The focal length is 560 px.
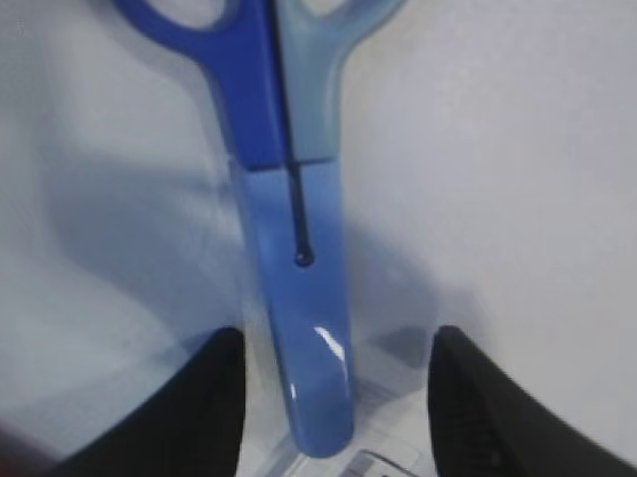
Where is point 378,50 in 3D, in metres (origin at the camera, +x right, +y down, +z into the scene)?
(0.011, -0.035, 0.103)

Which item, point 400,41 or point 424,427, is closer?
point 400,41

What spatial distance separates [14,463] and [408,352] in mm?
88

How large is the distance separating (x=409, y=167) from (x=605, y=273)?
2.09 inches

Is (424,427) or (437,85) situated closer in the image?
(437,85)

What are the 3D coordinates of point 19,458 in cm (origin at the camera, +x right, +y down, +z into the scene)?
(-6.4, 4.7, 12.5)

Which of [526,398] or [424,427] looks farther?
[424,427]

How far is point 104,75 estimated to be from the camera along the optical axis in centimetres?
9.8

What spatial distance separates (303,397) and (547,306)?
2.30 inches

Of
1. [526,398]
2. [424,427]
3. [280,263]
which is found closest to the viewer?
[526,398]

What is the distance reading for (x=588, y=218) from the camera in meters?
0.121

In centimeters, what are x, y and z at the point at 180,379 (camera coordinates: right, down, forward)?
(-2.3, 2.3, 9.5)

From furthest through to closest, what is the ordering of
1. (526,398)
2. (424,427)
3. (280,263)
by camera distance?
(424,427)
(280,263)
(526,398)

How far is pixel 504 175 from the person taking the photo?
0.115m

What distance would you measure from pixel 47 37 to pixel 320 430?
0.313 ft

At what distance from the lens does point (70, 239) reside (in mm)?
108

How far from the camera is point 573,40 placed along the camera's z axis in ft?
0.348

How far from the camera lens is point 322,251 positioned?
11.1 cm

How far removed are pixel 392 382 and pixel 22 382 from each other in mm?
79

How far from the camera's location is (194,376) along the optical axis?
3.79 inches

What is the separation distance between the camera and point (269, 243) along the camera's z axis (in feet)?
0.354

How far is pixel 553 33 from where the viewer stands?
0.105 m

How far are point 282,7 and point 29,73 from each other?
0.147 feet
